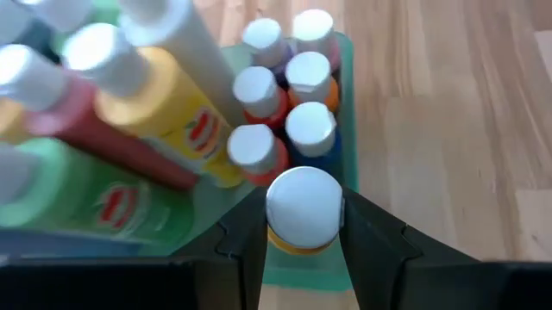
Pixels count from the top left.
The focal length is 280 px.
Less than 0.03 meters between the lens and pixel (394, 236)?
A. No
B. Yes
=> A
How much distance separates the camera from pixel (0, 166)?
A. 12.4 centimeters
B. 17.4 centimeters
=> A
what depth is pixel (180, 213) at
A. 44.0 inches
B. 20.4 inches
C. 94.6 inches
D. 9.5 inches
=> D
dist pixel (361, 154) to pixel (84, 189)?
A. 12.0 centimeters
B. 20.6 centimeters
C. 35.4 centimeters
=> B
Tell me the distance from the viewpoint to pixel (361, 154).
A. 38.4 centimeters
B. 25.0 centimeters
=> B
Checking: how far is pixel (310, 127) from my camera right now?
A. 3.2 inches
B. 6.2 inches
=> B
